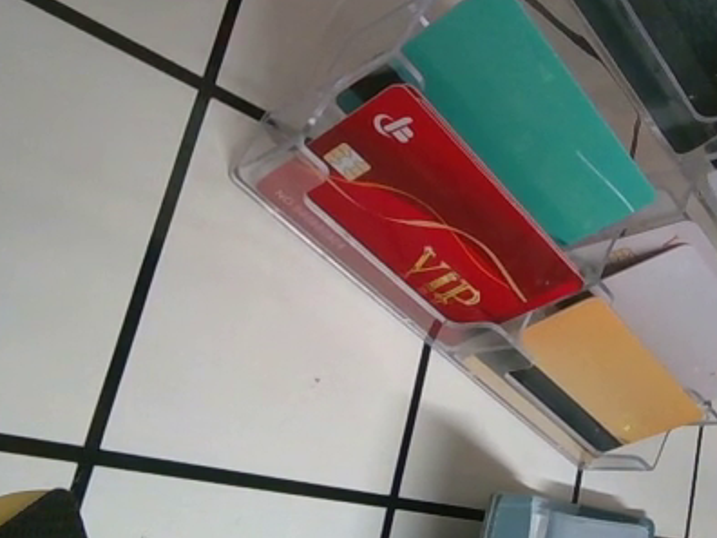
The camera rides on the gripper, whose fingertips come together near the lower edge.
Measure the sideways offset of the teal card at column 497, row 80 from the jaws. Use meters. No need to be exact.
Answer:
About 0.02 m to the right.
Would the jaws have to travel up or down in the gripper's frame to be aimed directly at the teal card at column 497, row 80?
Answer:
It's up in the gripper's frame.
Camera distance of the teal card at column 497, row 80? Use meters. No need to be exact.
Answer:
Maybe 0.18 m.
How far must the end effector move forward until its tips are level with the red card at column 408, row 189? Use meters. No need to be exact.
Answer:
Close to 0.12 m.
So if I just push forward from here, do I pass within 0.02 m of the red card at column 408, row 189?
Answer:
Yes.
